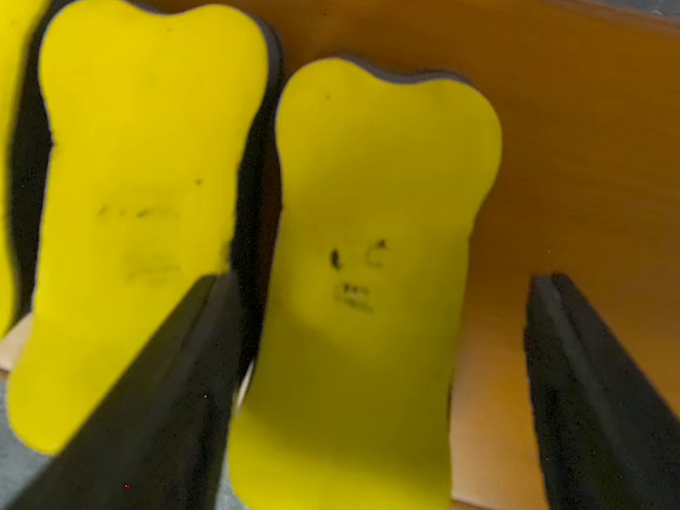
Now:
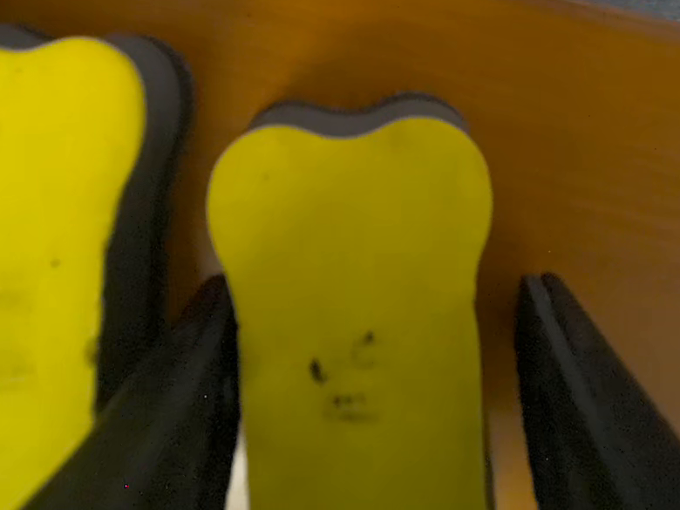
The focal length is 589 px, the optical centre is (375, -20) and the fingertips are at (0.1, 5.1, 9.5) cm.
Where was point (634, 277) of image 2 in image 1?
[638, 237]
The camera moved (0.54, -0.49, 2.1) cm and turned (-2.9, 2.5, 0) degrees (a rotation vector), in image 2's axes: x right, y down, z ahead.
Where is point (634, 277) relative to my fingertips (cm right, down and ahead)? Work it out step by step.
In image 1: (638, 237)
Lens distortion: small
With the camera's turn undone = (638, 237) rotated by (2.9, -2.5, 0) degrees = (603, 198)
Disparity in y = 198 - 277 = -79 px
Pixels from centre = 198 - (-20) = 218 px
Depth = (focal length × move down - pixels from centre × move ahead) / disparity = (589 × (-0.49) - 218 × 2.1) / (-79) = (-288.61 - 457.8) / (-79) = -746.41 / (-79) = 9.4 cm
Right of the camera ≈ 4.2 cm
Down from the camera ≈ 4.5 cm
From the fingertips = (right, down, depth) - fingertips = (4.2, 4.5, 9.4) - (0.1, 5.1, 9.5) = (4.1, -0.6, -0.1) cm
Between the fingers? maybe
